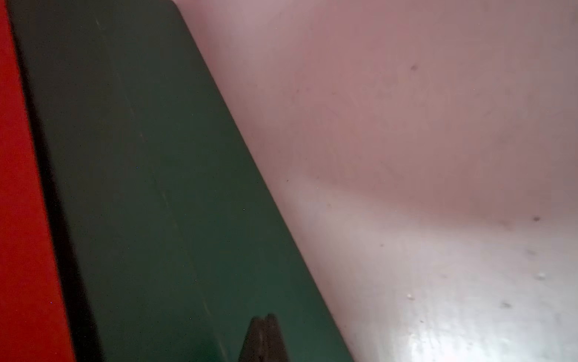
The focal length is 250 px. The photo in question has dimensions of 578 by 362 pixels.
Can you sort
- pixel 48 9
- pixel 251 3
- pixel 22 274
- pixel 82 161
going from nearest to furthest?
pixel 22 274 → pixel 82 161 → pixel 48 9 → pixel 251 3

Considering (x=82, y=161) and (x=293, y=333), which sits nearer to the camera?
(x=82, y=161)

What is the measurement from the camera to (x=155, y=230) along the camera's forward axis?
0.326 ft

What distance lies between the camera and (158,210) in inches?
4.14

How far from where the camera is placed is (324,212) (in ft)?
0.51

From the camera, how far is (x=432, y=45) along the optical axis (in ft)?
0.38

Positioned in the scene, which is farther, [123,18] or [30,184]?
[123,18]

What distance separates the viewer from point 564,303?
3.95 inches

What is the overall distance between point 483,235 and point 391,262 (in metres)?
0.04

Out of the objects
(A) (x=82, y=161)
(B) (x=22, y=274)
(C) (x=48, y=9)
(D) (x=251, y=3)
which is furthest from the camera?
(D) (x=251, y=3)

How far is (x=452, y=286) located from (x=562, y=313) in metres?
0.03

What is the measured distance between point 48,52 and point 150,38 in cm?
7.3

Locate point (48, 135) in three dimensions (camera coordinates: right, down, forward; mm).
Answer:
(-90, -16, 86)

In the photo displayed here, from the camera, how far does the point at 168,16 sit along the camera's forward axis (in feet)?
0.65

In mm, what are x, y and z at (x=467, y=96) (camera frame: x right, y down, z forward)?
(74, -32, 111)

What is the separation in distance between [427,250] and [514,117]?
0.201 feet

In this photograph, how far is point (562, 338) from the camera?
0.10 m

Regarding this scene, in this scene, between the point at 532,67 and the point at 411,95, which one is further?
the point at 411,95

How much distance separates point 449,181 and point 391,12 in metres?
0.08

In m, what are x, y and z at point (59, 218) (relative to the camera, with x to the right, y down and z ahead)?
(-0.078, 0.012, 0.077)

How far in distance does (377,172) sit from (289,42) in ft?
0.30

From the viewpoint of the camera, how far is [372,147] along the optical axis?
0.14m

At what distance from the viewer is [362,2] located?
13.2 cm
